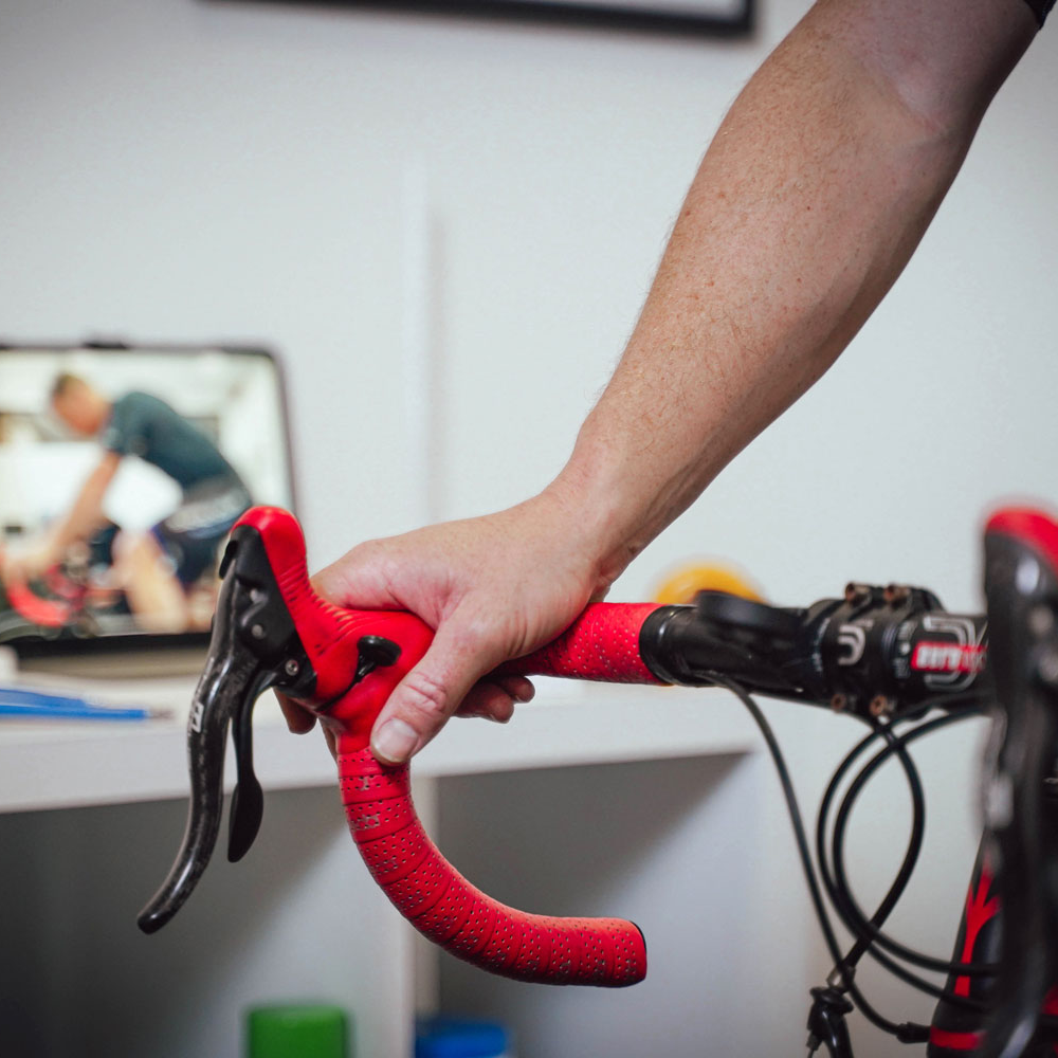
The camera's distance to the black brake lever at column 229, row 712 comes out to 78.5 centimetres.
A ruler laid along the black brake lever at column 229, row 712 would read about 15.5 centimetres.
